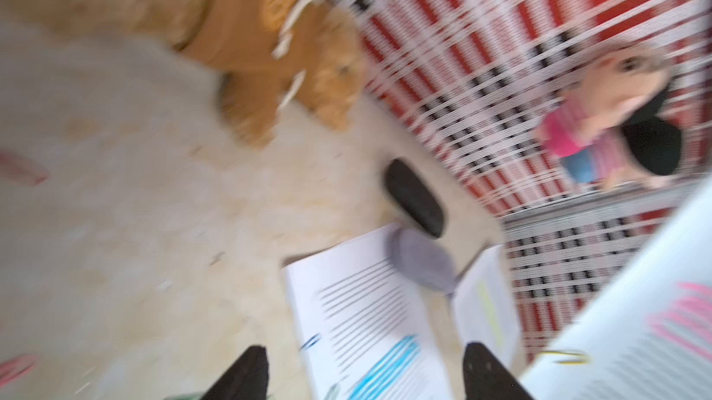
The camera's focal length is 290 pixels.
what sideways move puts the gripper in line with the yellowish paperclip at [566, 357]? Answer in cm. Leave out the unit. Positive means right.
+17.8
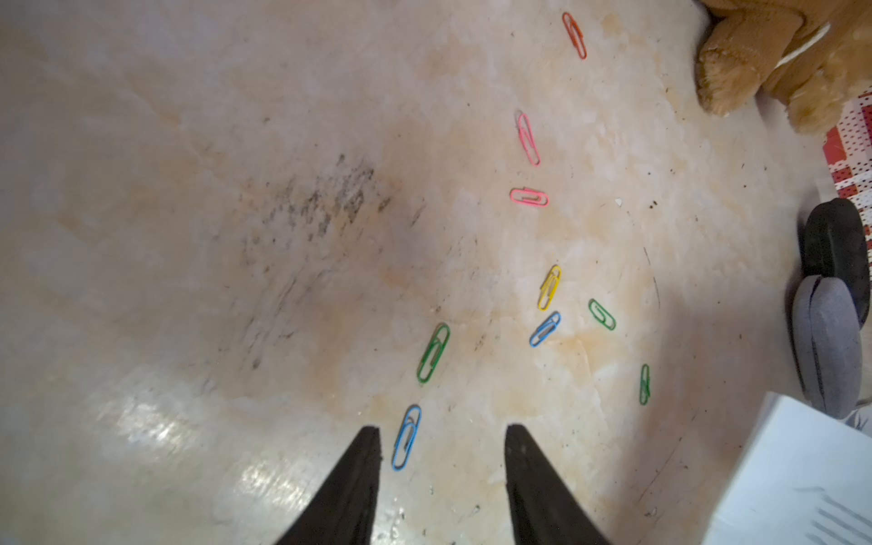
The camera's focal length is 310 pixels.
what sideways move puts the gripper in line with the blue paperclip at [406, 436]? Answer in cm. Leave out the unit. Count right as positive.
-1.7
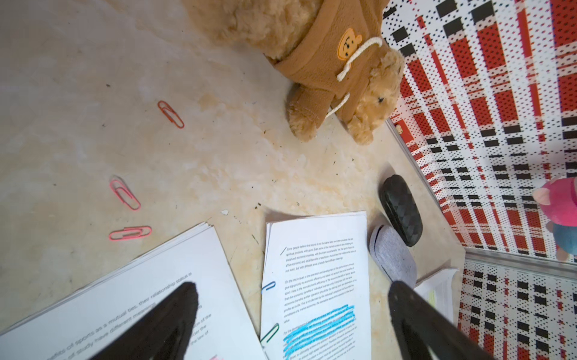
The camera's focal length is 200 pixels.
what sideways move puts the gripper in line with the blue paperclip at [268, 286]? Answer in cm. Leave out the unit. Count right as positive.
-2.8
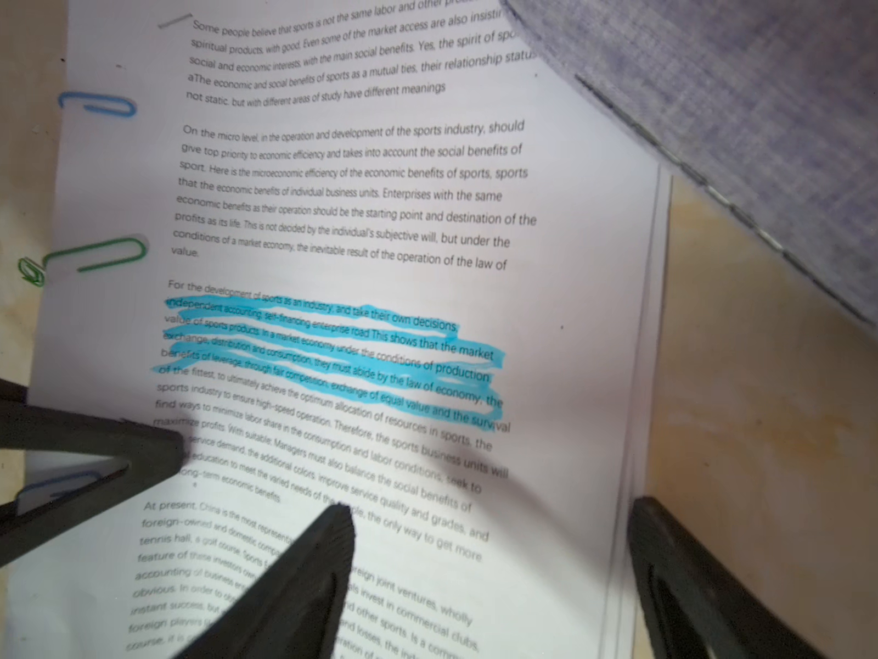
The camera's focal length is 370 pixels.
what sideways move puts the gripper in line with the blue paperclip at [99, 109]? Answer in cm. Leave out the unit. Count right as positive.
-18.2
